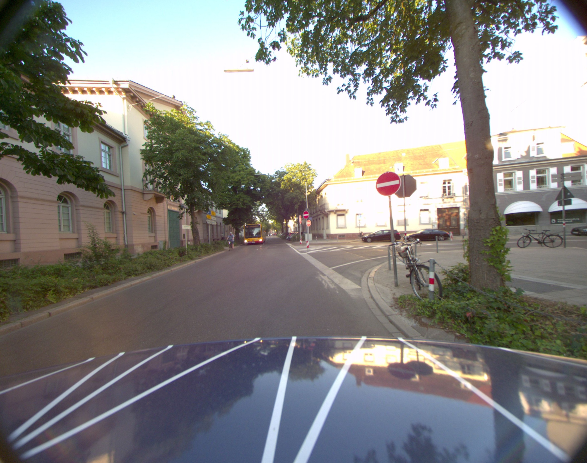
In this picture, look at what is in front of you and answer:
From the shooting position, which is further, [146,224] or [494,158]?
[146,224]

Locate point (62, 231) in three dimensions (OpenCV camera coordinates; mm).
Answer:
(-13491, -129, 11961)

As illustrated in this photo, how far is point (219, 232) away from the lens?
44155 mm

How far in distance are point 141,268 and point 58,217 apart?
765 centimetres

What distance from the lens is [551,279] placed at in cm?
497

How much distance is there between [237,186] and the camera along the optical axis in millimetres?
29887

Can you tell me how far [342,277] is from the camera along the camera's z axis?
706 cm

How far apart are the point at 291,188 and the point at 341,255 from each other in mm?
24691

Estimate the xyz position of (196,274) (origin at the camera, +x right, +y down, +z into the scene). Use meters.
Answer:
(-4.29, 1.79, 9.00)

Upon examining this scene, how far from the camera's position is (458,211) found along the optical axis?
1032 inches

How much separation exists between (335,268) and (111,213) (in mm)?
17216

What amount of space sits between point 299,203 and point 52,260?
27.4m

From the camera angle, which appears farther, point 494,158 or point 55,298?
point 55,298

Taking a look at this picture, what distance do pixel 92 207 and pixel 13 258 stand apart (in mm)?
5122

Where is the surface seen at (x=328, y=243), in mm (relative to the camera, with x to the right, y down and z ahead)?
(4403, 1191, 26538)

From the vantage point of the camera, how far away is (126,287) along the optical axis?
23.4ft

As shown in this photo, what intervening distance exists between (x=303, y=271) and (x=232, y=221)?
27222 mm

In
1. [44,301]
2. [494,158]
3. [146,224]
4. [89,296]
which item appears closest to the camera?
[494,158]

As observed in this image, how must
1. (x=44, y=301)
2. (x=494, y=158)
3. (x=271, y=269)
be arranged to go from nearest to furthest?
1. (x=494, y=158)
2. (x=44, y=301)
3. (x=271, y=269)

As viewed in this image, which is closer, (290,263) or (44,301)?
(44,301)

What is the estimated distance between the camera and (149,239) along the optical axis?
1896 cm

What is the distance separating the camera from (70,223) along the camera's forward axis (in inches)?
491

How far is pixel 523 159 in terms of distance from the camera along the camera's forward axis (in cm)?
2397
